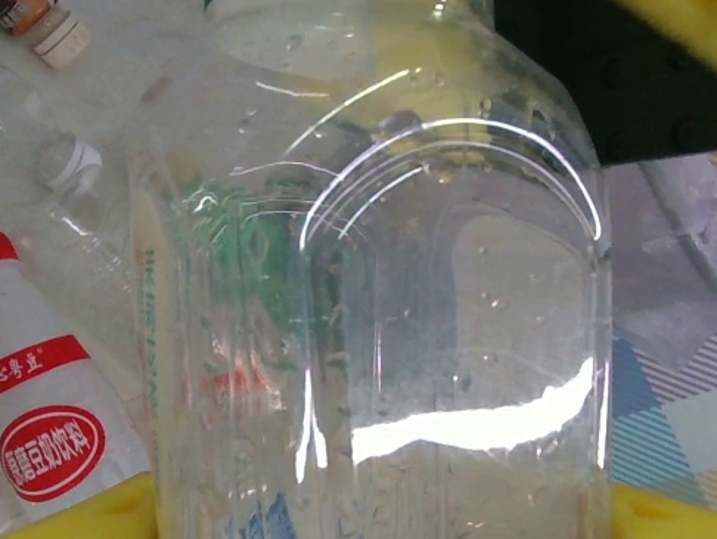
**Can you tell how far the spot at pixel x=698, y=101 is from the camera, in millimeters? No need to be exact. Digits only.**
109

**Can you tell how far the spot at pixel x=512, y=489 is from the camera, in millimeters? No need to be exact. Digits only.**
63

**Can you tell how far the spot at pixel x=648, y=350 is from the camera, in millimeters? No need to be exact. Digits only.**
374

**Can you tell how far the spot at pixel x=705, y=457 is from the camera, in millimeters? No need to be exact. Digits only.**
615

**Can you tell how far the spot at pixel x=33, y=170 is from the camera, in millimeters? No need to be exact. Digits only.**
337

